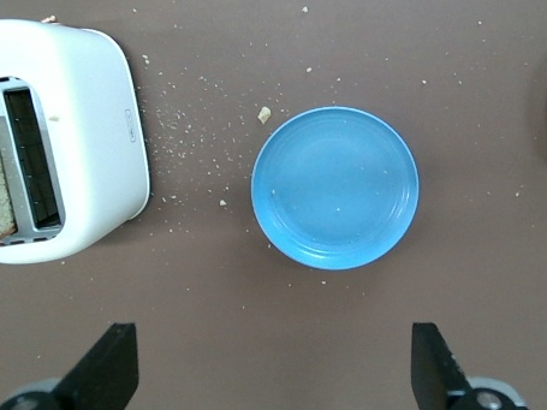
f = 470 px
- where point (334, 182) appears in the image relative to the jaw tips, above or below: Above.
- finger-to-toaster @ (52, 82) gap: 34.1 centimeters.
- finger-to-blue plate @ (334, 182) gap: 40.5 centimeters.
